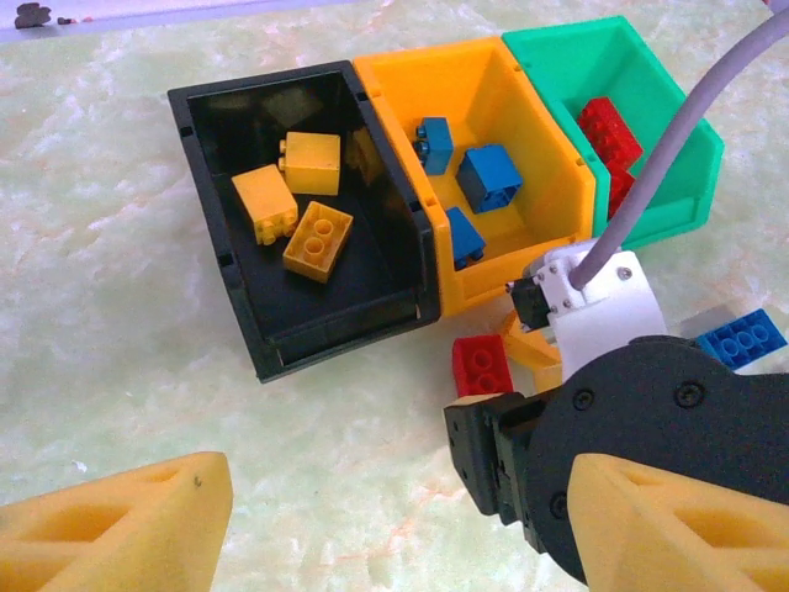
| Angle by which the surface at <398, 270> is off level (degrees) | 87° |
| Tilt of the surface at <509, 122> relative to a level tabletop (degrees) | 89° |
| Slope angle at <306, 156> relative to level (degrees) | 1° |
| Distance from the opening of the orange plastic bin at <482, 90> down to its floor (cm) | 8 cm |
